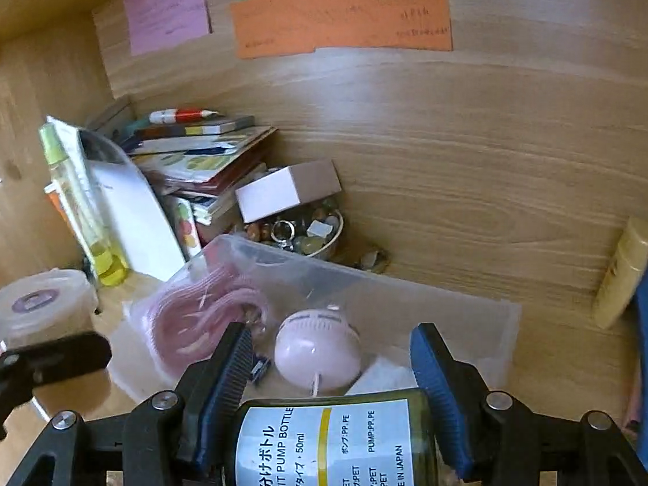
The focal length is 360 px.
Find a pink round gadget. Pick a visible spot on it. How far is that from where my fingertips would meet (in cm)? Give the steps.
Where the fingertips would meet: pixel (331, 343), depth: about 12.9 cm
Pink round gadget: pixel (318, 345), depth: about 22.4 cm
Forward = object depth - fingertip depth = 22.4 - 12.9 = 9.5 cm
Right of the fingertips: about -0.8 cm
Down from the fingertips: about 2.8 cm
Distance = sqrt(forward^2 + right^2 + down^2) = sqrt(9.5^2 + (-0.8)^2 + 2.8^2) = 9.9 cm
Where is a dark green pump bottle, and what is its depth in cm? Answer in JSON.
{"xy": [335, 461], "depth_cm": 7.3}
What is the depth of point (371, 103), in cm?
29.2
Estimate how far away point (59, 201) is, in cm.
37.7
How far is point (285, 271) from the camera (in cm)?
29.0
